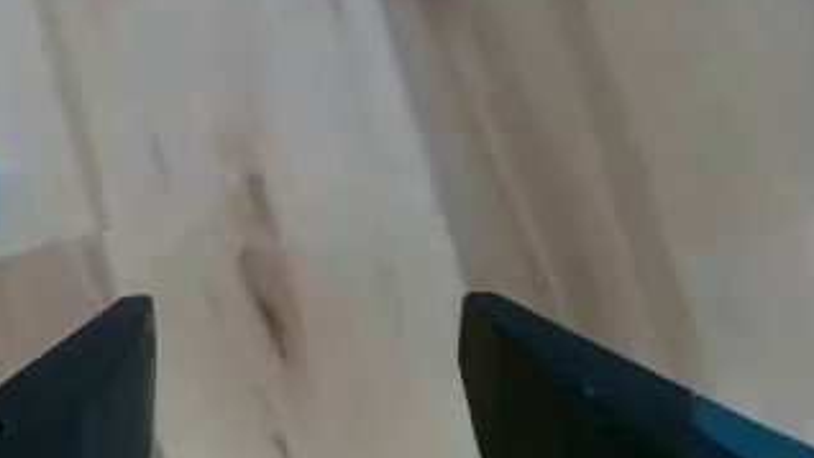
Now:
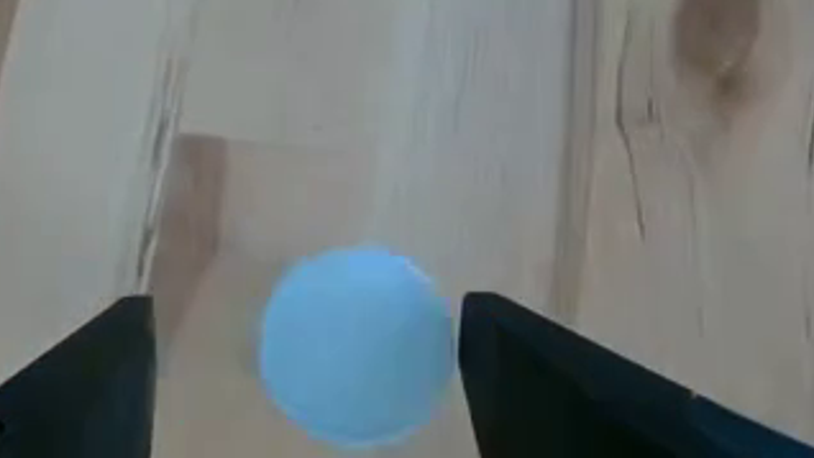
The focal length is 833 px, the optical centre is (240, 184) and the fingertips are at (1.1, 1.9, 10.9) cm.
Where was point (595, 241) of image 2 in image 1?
[78, 60]
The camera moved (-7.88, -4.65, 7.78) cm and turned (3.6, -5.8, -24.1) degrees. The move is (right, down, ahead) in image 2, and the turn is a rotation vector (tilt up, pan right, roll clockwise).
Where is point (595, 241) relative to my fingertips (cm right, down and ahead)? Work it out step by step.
In image 1: (78, 60)
Lens distortion: small
Without the rotation = (78, 60) rotated by (-3.6, 5.8, 24.1) degrees = (215, 76)
Parallax in x = 215 − 595 = -380 px
Pixels from centre = 215 − 240 = -25 px
Depth = (focal length × move right − pixels from centre × move ahead) / parallax = (833 × (-7.88) − (-25) × 7.78) / (-380) = (-6564.04 − (-194.5)) / (-380) = -6369.54 / (-380) = 16.8 cm
Right of the camera = (x − centre x) × depth / focal length = (595 − 240) × 16.8 / 833 = 7.2 cm
Down from the camera = (y − centre y) × depth / focal length = (241 − 184) × 16.8 / 833 = 1.1 cm
Offset = (right, down, depth) − fingertips = (7.2, 1.1, 16.8) − (1.1, 1.9, 10.9) = (6.1, -0.8, 5.9) cm
If I closed now, would that point be between the fingertips? no
